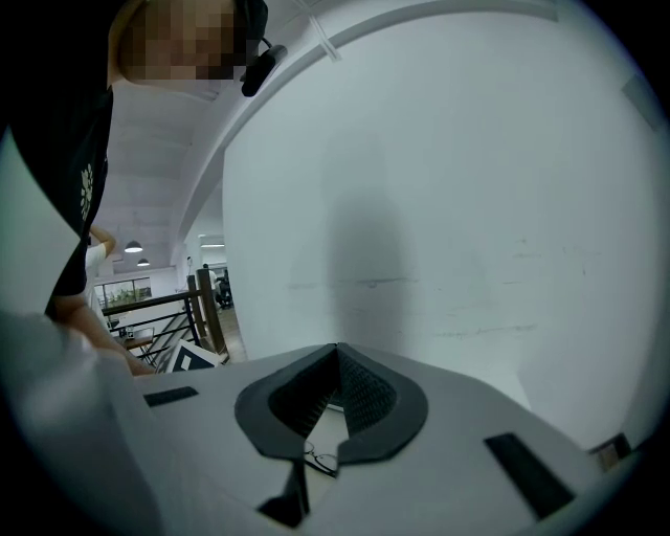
- more distant of the spot at 293,257 / the spot at 453,144: The spot at 293,257.
- the spot at 241,271 → the spot at 316,148 length: 76.4 cm.
- camera depth of the spot at 300,215: 55.2 cm.
- measured depth of the spot at 241,271: 85.3 cm.
